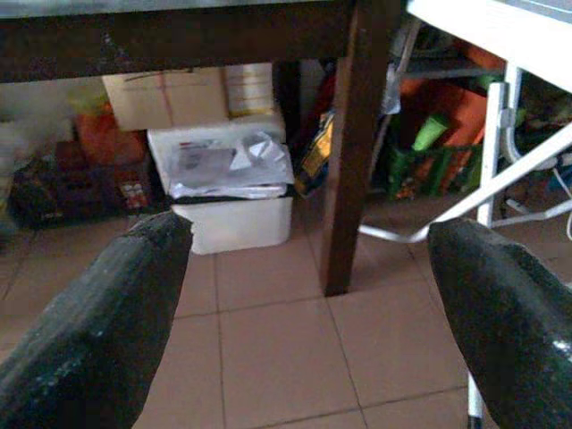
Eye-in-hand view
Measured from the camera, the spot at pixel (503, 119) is 66 cm away.
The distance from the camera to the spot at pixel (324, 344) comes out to 85 cm.
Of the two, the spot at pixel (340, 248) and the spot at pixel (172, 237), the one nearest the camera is the spot at pixel (172, 237).
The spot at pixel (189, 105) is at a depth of 98 cm.
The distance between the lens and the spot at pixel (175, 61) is 48 cm.
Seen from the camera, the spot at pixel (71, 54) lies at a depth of 45 cm.
